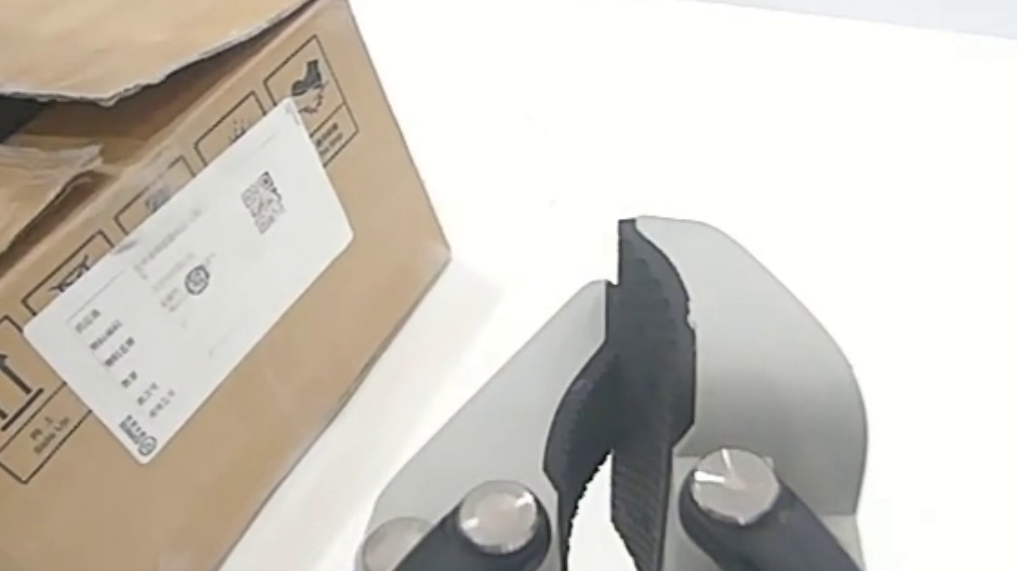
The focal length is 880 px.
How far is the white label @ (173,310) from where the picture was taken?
The white label @ (173,310) sits 31.6 centimetres from the camera.
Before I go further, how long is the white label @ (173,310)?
The real-world length of the white label @ (173,310) comes to approximately 12.5 centimetres.
